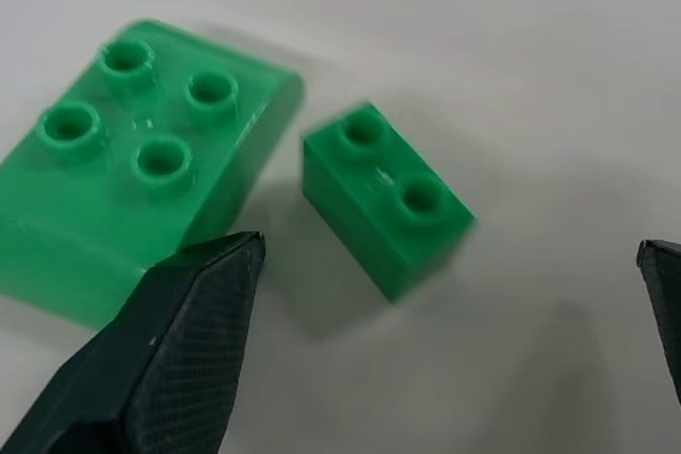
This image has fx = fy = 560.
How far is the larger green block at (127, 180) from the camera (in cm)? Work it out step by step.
Physical size: about 5.7 cm
Endpoints: (27, 301), (235, 52)
Apparent size = sqrt((235 - 27)^2 + (301 - 52)^2) = 324 px
Distance = focal length * physical size / apparent size = 560 * 5.7 / 324 = 9.9 cm
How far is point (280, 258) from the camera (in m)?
0.108
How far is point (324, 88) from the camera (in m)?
0.126
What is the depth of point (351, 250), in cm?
10.9
